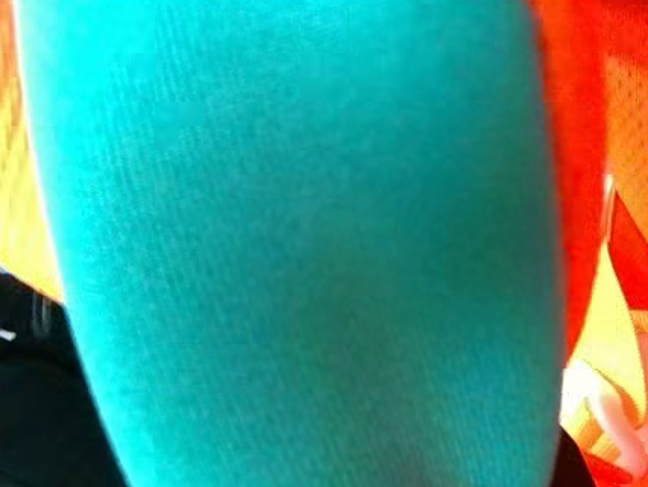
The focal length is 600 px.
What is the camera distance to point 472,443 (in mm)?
56

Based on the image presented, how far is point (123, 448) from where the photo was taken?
55 mm

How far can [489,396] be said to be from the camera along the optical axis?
5.7 centimetres

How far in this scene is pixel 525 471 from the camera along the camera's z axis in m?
0.059

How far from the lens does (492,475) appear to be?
0.058 m

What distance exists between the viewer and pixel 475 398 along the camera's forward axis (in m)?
0.056

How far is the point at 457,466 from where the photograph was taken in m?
0.056

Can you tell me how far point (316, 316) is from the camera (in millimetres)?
52
